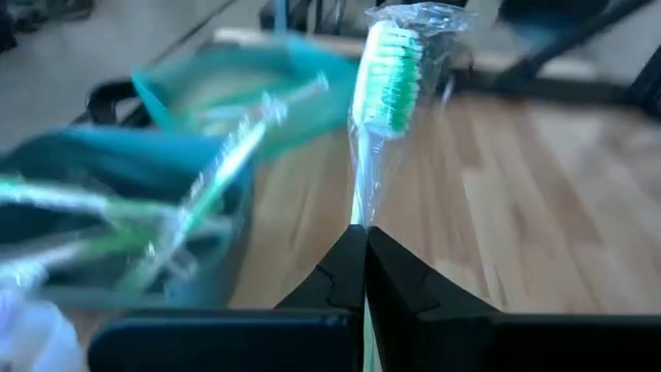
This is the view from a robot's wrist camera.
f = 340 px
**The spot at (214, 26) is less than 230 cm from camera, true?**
no

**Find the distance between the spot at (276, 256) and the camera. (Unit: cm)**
30.5 cm

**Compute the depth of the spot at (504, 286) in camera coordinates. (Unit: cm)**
29.1 cm

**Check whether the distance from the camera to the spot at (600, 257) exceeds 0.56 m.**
no

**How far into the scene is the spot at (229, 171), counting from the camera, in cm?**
27.6 cm

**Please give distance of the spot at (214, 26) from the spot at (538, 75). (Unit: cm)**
344.5 cm

